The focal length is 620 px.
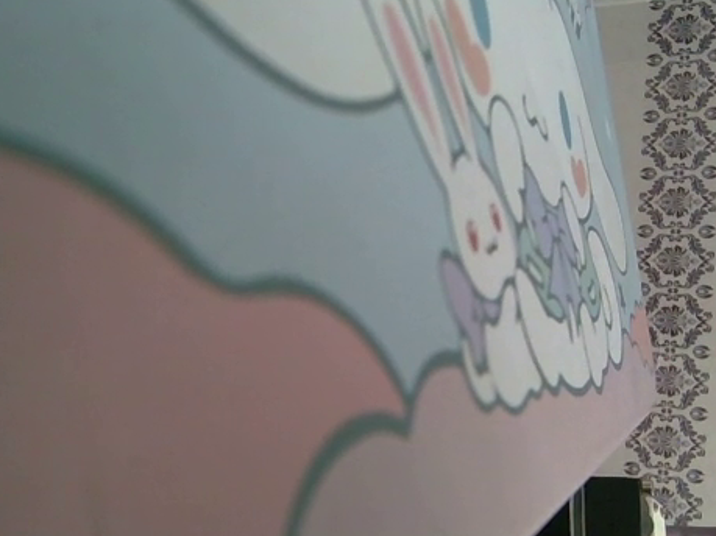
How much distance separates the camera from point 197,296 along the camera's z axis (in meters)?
0.04

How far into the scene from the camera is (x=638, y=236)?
0.63 meters

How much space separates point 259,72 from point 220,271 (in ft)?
0.06

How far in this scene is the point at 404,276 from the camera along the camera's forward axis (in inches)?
2.51

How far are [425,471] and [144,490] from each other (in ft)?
0.10

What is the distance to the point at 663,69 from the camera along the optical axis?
65.1cm

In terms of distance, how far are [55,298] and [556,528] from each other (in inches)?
7.48

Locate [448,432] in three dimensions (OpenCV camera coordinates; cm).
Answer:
(1.0, 1.8, 6.4)

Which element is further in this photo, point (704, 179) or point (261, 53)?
point (704, 179)

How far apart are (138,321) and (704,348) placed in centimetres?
66.2

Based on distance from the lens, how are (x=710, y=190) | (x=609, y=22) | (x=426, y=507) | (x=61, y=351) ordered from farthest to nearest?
1. (x=609, y=22)
2. (x=710, y=190)
3. (x=426, y=507)
4. (x=61, y=351)

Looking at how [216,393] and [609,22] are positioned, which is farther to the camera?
[609,22]

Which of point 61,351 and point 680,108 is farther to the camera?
point 680,108

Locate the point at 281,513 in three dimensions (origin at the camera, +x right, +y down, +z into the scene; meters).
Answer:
(-0.006, 0.019, 0.046)

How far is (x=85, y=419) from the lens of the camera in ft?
0.12

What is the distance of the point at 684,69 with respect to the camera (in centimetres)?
64.5

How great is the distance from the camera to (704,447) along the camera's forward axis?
582 mm

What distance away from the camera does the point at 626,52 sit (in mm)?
666

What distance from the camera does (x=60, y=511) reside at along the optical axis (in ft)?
0.11

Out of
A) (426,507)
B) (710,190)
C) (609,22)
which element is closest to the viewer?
(426,507)

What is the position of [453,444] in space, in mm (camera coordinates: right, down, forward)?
(10, 19, 65)

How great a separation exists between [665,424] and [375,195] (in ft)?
2.08

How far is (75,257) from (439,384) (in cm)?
4.0
